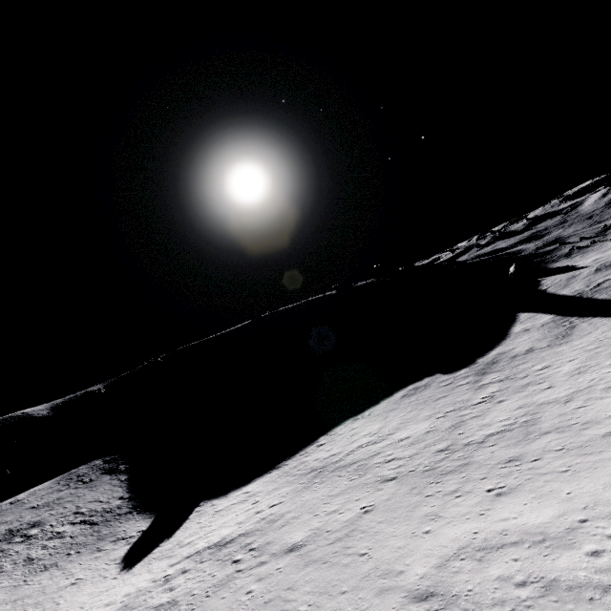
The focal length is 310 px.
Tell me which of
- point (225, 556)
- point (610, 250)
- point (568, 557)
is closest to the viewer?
point (568, 557)

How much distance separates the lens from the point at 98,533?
104 feet

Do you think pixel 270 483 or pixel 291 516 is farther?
pixel 270 483

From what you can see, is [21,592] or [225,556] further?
[21,592]

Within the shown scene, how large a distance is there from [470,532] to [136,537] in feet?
103

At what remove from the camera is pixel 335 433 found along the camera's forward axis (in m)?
33.0

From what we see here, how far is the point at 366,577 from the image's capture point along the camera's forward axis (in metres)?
11.8

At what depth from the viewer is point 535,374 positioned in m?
25.2

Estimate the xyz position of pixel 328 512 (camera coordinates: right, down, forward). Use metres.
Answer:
(1.38, 12.18, 18.00)

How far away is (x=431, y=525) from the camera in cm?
1309

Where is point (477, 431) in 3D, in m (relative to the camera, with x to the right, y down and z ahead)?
(11.09, 8.14, 19.66)

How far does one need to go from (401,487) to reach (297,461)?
1623cm

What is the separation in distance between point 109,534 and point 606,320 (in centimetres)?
5337

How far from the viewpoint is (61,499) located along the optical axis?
40406 mm

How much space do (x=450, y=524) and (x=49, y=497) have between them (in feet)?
174

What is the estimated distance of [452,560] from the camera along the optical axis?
426 inches

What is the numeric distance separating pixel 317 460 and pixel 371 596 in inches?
708

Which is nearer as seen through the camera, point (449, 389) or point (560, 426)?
point (560, 426)

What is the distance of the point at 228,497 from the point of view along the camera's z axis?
30328 millimetres

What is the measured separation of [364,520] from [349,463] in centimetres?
842

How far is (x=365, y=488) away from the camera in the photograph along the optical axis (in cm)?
1881

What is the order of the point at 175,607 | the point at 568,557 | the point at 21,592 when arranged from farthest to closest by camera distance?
the point at 21,592, the point at 175,607, the point at 568,557

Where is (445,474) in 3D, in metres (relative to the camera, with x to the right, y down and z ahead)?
(7.50, 9.09, 16.39)
